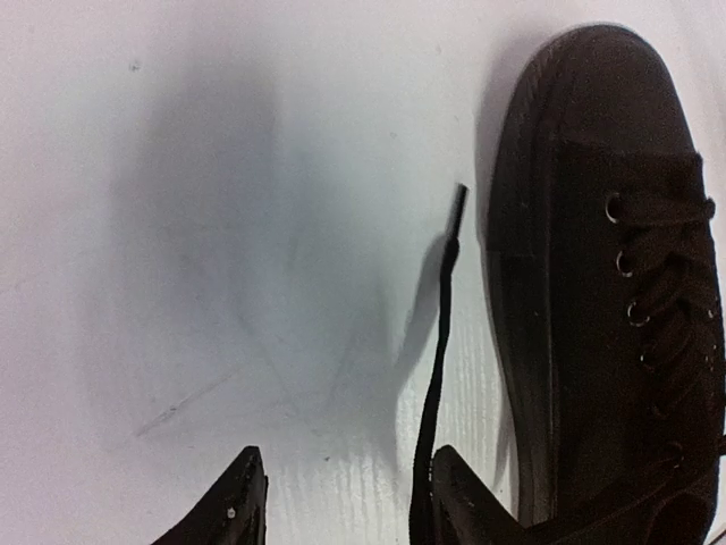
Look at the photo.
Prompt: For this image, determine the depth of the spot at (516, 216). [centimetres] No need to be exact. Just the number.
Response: 11

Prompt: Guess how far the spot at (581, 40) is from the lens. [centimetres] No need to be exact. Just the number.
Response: 10

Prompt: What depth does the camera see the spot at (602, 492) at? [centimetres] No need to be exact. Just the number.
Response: 10

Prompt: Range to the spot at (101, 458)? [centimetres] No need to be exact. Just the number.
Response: 11

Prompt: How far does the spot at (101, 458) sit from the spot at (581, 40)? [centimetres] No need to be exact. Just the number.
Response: 22

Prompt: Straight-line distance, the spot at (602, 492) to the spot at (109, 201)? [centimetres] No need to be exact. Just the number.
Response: 19

